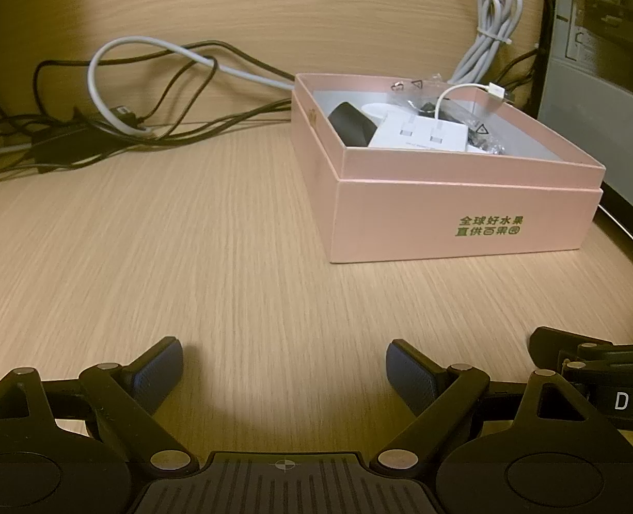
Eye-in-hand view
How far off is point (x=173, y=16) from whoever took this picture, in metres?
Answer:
Somewhere near 0.327 metres.
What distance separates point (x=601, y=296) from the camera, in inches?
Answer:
About 8.2 inches from the camera.
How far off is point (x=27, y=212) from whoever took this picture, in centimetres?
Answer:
Approximately 24.6 centimetres.
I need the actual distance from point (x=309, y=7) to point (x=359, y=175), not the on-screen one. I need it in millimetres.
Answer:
Roughly 270 millimetres in a straight line.
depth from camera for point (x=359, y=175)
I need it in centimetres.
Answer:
18.8 centimetres, roughly.
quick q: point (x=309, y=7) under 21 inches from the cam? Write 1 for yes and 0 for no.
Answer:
1
